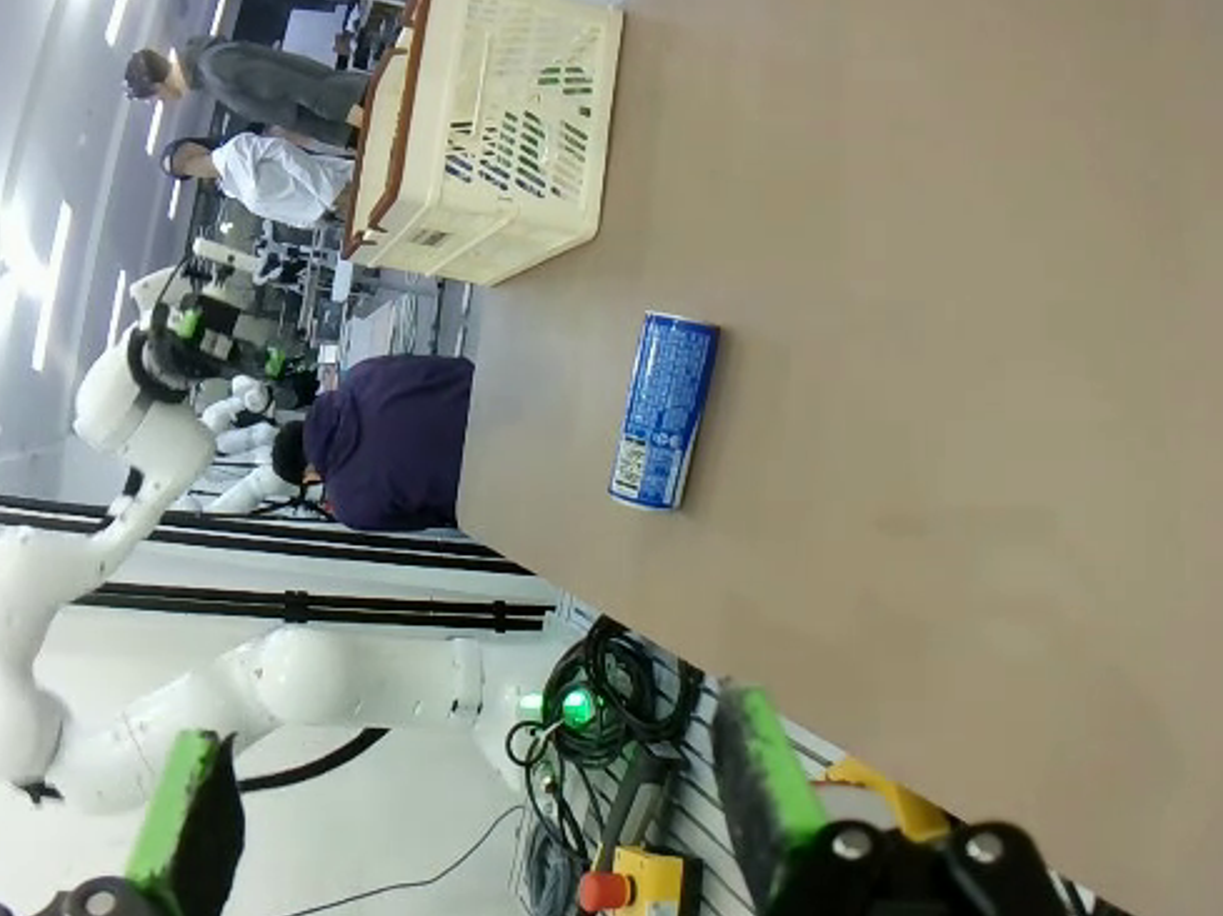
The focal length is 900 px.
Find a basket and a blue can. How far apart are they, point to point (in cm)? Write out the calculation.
Basket: at (481, 153), depth: about 78.9 cm
Blue can: at (676, 349), depth: about 58.4 cm
Offset across the image: about 24.7 cm
Depth offset = 78.9 - 58.4 = 20.5 cm
Distance = sqrt(offset across the image^2 + depth offset^2) = sqrt(24.7^2 + 20.5^2) = 32.1 cm
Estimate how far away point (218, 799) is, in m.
0.133
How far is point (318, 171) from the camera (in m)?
3.112
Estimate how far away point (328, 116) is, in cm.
254.8
